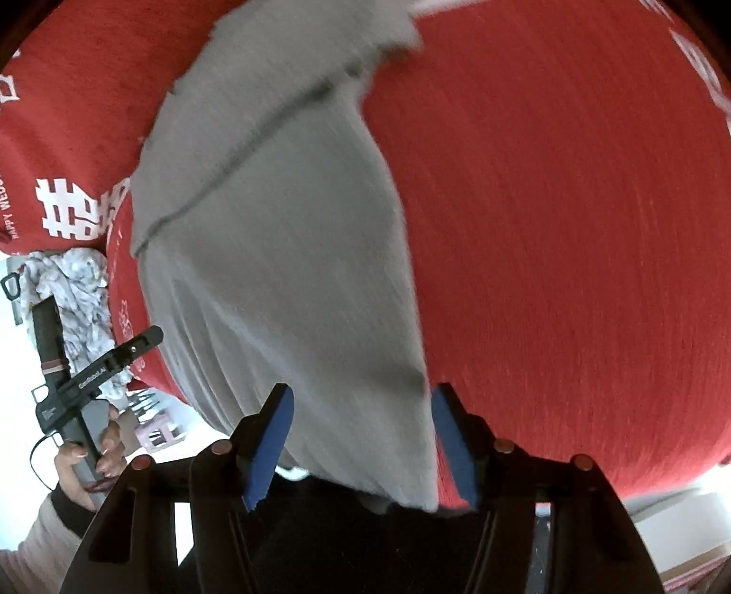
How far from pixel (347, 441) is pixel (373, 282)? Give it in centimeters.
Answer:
11.0 centimeters.
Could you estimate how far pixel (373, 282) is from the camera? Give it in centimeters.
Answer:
13.5 centimeters.
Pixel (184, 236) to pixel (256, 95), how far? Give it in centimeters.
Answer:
15.6 centimeters.
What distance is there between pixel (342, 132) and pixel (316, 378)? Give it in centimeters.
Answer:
13.9 centimeters.
